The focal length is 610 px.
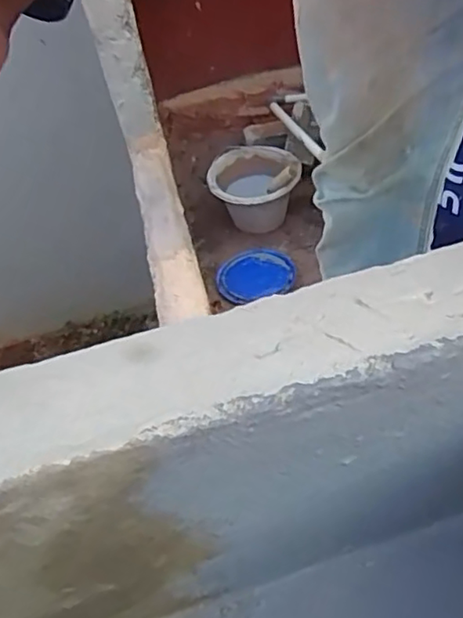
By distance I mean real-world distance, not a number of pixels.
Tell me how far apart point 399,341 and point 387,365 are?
0.02 m

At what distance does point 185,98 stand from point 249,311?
1.65 metres

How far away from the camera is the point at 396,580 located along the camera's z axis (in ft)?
1.62

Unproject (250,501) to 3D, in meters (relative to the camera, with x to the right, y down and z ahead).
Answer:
(0.013, 0.125, 0.405)

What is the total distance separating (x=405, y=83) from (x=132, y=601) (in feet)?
1.57

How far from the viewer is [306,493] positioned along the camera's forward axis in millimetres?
421

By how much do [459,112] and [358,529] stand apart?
372 mm

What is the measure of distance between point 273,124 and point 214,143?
230 millimetres

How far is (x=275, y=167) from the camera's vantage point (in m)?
1.65

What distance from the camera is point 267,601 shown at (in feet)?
1.61

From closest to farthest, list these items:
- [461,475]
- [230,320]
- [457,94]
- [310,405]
[310,405] → [230,320] → [461,475] → [457,94]

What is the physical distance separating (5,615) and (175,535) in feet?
0.42

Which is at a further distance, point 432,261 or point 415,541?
point 415,541

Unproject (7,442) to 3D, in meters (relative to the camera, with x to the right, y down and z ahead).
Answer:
(-0.125, 0.074, 0.350)

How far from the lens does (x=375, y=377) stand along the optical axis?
0.35m

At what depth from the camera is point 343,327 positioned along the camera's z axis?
375 mm

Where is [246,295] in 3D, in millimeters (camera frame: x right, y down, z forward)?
(39, -35, 1522)

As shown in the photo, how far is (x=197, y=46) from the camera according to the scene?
1720 millimetres

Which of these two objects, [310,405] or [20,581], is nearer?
[310,405]

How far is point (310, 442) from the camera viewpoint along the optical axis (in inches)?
14.84

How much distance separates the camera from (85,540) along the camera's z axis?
1.260 feet

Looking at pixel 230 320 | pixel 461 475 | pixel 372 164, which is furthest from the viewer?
pixel 372 164
